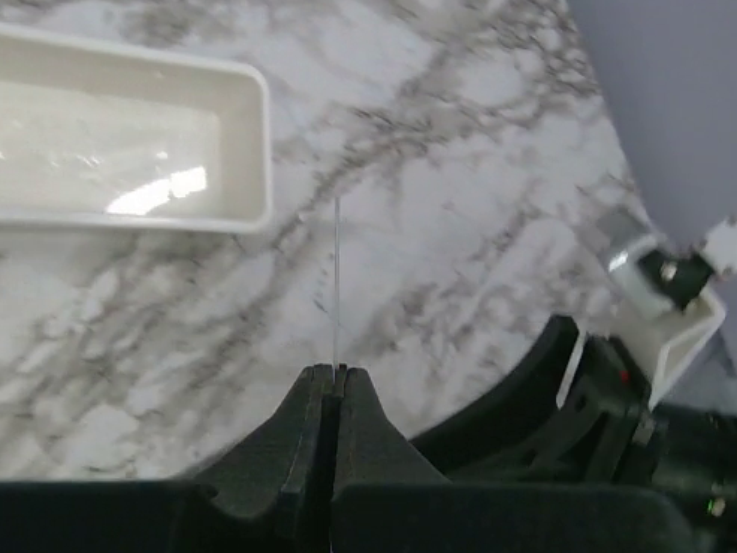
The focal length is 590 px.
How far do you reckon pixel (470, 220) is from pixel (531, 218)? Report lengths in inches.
Around 3.0 inches

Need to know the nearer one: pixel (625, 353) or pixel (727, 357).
Pixel (625, 353)

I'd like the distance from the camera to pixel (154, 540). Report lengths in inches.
Around 1.2 inches

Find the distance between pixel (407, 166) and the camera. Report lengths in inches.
Around 18.9 inches

